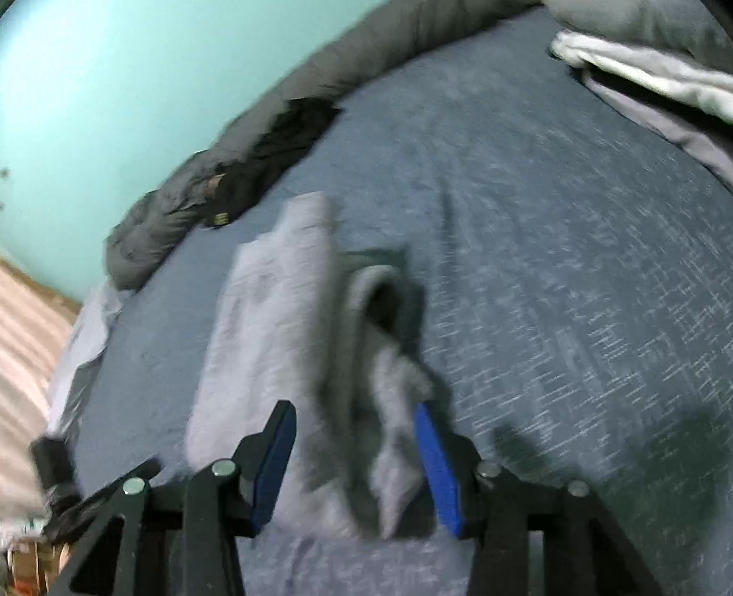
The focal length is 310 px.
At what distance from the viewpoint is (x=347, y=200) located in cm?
38.9

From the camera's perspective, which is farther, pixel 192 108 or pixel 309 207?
pixel 192 108

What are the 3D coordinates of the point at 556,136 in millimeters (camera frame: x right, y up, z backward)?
(186, 162, -238)

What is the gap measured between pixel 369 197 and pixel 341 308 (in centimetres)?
21.4

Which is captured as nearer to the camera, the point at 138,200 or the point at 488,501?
the point at 488,501

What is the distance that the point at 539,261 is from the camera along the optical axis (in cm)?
18.7

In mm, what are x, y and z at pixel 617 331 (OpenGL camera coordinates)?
(138, -14, -132)

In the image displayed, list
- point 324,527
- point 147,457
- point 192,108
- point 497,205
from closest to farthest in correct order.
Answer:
point 324,527
point 497,205
point 147,457
point 192,108

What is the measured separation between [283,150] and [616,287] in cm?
69.2

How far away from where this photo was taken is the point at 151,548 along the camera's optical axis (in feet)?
0.135

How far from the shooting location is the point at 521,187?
0.232 metres

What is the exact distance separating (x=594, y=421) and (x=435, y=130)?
1.256ft

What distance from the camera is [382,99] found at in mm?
601

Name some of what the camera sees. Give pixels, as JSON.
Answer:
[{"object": "grey garment", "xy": [273, 311]}, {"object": "teal wall", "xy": [76, 81]}, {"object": "pale cloth", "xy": [661, 92]}]

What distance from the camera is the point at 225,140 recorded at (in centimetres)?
82.1

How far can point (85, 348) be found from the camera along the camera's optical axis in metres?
0.950

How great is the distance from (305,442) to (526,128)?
351mm

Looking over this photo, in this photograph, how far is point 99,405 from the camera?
2.155 ft
